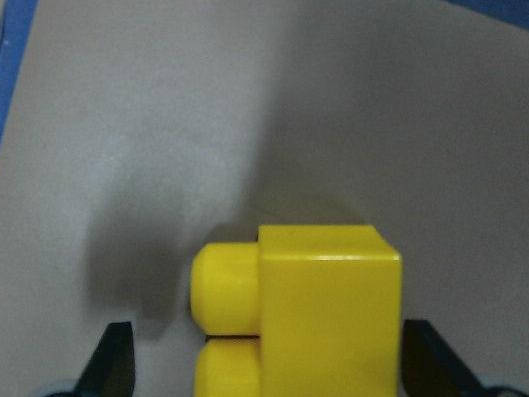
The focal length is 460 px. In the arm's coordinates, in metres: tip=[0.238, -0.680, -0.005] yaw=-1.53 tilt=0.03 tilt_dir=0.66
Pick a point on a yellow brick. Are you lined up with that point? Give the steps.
Yellow brick: pixel (327, 312)
Spot straight below the gripper: (270, 329)
Offset right in the image ≈ 0.014 m
Offset up in the image ≈ 0.020 m
Image right, in the arm's axes = (cos(yaw), sin(yaw)) = (cos(-1.53), sin(-1.53)) = (0.041, -0.999)
Image up, in the arm's axes = (-sin(yaw), cos(yaw)) = (0.999, 0.041)
Move = offset right * image right + offset up * image up = 0.014 * (0.041, -0.999) + 0.020 * (0.999, 0.041) = (0.021, -0.013) m
New position = tip + move = (0.238, -0.680) + (0.021, -0.013) = (0.259, -0.693) m
Distance to move = sqrt(0.021^2 + (-0.013)^2) = 0.025 m
Lined up (within 0.02 m)? 0.025 >= 0.02, so no
